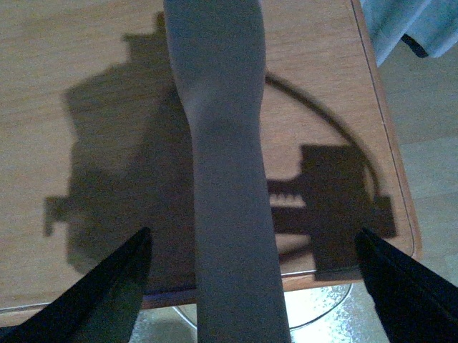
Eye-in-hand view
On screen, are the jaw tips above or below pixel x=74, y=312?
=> Above
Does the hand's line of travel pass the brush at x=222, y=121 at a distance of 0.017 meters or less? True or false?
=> False
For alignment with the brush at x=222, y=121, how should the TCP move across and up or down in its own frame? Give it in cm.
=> 1.0 centimeters left, 3.7 centimeters up
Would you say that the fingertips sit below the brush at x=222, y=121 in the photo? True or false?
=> True
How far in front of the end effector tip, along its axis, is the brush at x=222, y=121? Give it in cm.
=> Roughly 1.5 centimeters
